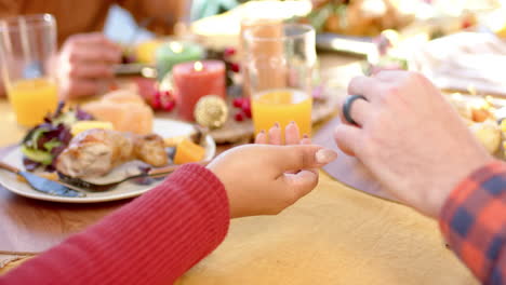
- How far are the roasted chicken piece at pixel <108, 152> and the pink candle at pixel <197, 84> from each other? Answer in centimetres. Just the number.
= 24.4
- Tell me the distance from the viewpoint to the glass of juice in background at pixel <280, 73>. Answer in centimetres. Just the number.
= 104.9
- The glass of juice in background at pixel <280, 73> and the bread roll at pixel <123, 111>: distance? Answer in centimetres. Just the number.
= 20.2
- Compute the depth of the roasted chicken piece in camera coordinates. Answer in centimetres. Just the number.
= 90.8
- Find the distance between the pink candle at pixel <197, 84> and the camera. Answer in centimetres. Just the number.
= 111.9
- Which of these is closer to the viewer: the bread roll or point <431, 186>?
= point <431, 186>
